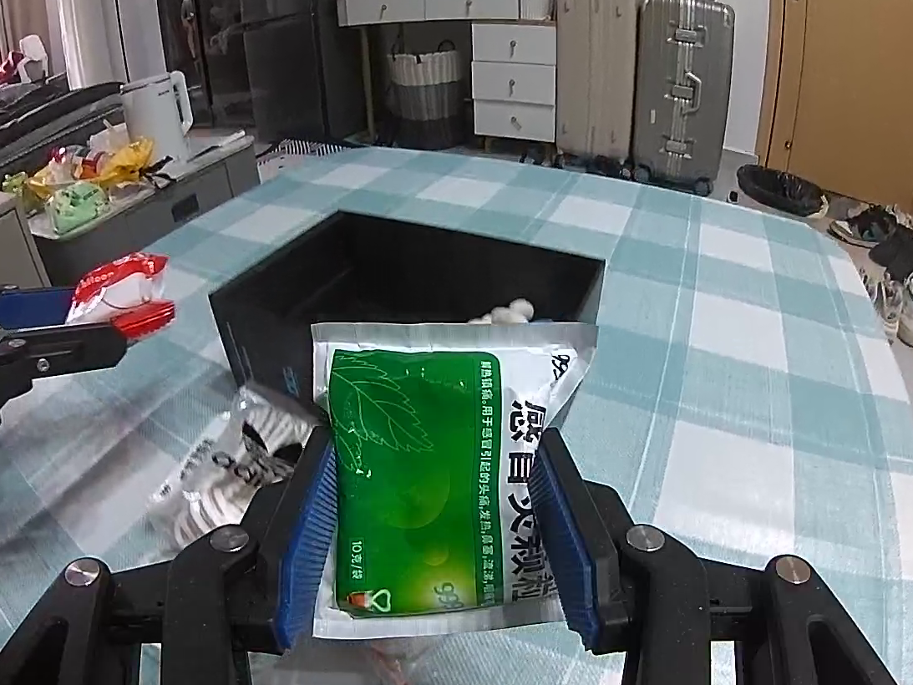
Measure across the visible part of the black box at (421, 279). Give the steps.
Physical span ≈ 17.9 cm
Edges: (221, 338), (536, 246)
Span in the image = √((536 - 221)² + (338 - 246)²) = 328 px
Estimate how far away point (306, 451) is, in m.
0.106
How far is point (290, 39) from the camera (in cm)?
209.5
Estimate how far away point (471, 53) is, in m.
2.005
